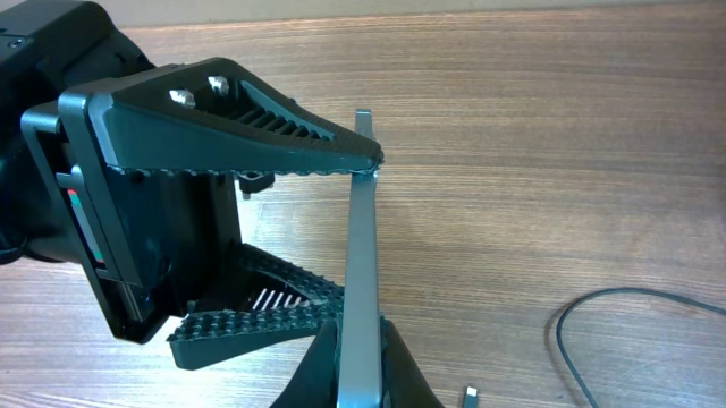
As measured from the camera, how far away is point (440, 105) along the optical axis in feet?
1.488

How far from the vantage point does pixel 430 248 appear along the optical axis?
1.289ft

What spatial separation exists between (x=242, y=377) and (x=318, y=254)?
145 mm

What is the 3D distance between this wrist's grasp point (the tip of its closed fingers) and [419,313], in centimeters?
29.3

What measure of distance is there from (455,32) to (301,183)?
0.951 ft

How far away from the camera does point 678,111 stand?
0.416 m

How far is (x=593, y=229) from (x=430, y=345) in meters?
0.208

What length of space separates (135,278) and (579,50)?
0.533m

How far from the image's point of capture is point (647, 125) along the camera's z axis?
1.359 ft

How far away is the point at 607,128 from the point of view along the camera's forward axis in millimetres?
419

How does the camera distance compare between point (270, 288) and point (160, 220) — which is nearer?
point (160, 220)

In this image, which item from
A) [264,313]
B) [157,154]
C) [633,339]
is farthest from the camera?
[633,339]

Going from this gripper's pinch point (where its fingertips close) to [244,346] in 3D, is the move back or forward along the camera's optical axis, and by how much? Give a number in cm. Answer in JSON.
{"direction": "forward", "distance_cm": 5.9}

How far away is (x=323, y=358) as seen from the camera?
0.071 meters

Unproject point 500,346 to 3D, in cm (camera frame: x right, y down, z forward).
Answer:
(13.6, 13.8, 35.2)

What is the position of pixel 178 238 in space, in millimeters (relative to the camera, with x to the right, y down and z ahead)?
(-76, 15, 155)

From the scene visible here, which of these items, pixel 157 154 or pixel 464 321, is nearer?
pixel 157 154

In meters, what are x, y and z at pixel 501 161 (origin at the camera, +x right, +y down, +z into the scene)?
(0.163, -0.047, 0.419)

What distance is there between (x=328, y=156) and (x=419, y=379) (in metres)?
0.075

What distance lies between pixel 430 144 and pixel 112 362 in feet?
1.390

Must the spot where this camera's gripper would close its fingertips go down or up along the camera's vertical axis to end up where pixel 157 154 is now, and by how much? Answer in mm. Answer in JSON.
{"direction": "up", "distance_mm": 49}

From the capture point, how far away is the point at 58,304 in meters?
0.418

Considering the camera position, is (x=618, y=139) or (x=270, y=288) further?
(x=618, y=139)

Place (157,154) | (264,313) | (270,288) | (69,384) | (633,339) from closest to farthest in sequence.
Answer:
1. (157,154)
2. (264,313)
3. (270,288)
4. (633,339)
5. (69,384)

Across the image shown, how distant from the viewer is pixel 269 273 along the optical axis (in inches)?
7.18

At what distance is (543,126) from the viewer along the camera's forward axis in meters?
0.428

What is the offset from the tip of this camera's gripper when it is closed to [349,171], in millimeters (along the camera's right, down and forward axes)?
(-3, -45, 29)
